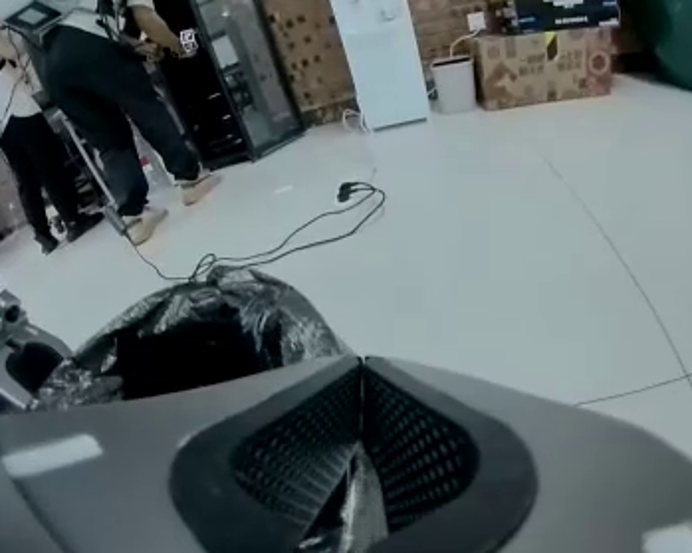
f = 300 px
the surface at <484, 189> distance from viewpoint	702 mm
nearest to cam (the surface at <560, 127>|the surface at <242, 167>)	The surface at <560, 127>
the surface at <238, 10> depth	1094 mm
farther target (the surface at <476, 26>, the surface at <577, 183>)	The surface at <476, 26>
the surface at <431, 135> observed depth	1049 mm
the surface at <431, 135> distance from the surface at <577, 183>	612 mm
